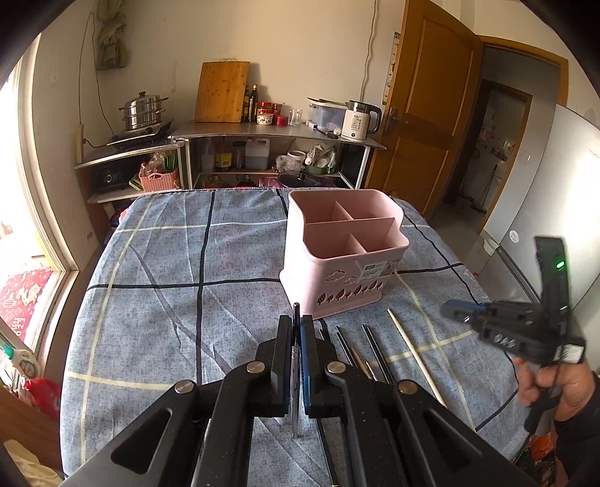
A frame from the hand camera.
closest between the spot at <348, 185> and the spot at <191, 127>	spot at <191, 127>
farther from viewpoint the spot at <267, 401> vs the spot at <404, 369>	spot at <404, 369>
the spot at <162, 121> distance from viewpoint (cm)	104.3
